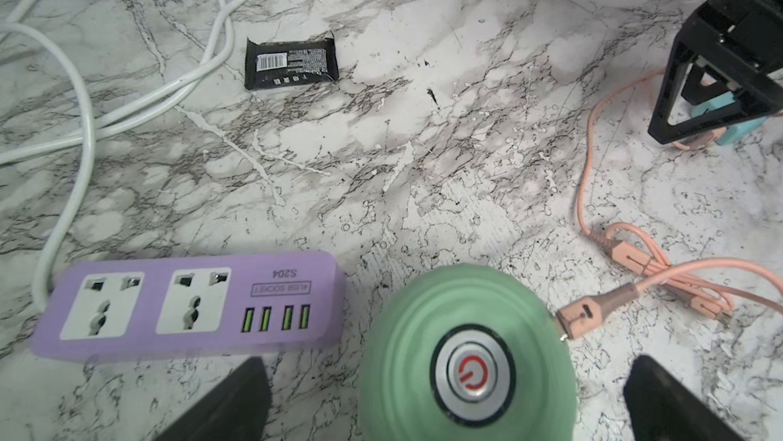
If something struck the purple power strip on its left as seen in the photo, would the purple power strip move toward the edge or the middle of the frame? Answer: the middle
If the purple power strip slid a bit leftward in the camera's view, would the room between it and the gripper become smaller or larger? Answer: larger
